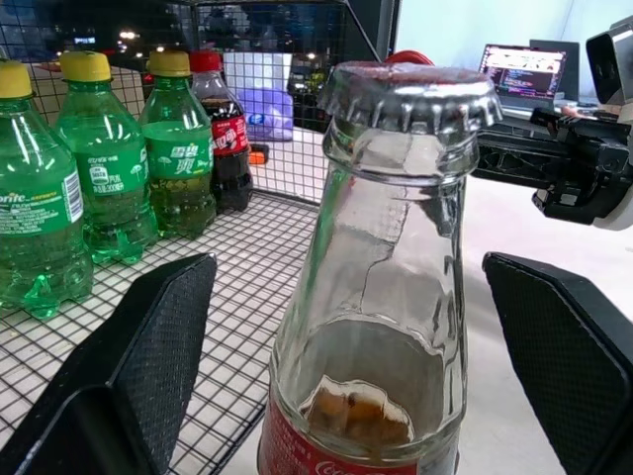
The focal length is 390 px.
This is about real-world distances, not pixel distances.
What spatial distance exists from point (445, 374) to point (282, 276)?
0.244 m

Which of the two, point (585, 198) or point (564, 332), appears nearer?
point (564, 332)

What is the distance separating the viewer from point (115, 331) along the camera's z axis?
63mm

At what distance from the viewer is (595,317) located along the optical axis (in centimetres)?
6.5

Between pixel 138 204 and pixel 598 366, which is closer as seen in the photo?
pixel 598 366

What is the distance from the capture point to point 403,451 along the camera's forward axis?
93 millimetres

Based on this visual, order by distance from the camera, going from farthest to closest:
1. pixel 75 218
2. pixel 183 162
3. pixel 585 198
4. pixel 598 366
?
1. pixel 183 162
2. pixel 75 218
3. pixel 585 198
4. pixel 598 366

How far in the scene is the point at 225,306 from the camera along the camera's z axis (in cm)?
29.0

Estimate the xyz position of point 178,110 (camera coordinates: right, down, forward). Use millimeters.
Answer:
(-117, -108, 326)

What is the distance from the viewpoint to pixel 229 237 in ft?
1.259

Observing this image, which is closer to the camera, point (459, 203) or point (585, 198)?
point (459, 203)

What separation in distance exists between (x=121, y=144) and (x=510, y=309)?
0.290 metres

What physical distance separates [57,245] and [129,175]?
0.244 ft

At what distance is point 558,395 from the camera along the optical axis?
69mm

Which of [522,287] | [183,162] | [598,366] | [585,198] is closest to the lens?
[598,366]

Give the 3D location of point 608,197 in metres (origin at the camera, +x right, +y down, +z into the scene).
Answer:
(0.149, -0.021, 0.199)

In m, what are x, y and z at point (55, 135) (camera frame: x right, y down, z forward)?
(-0.168, -0.067, 0.247)

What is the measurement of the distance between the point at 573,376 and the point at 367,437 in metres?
0.047

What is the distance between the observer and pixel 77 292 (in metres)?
0.278

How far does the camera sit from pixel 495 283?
0.311ft

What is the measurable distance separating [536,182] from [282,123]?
0.523m

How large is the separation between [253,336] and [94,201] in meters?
0.161

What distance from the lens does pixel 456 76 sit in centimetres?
7.5
